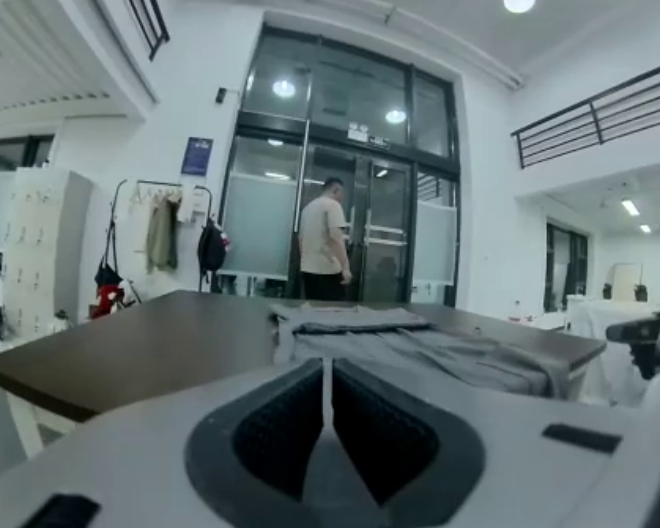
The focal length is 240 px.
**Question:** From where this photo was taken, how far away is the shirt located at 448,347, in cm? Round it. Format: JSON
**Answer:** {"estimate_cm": 46}

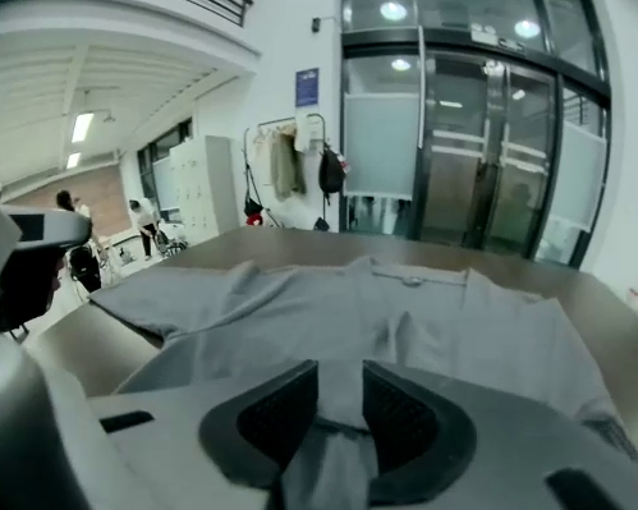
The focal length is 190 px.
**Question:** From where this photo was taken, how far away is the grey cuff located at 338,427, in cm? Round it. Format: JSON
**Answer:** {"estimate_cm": 10}

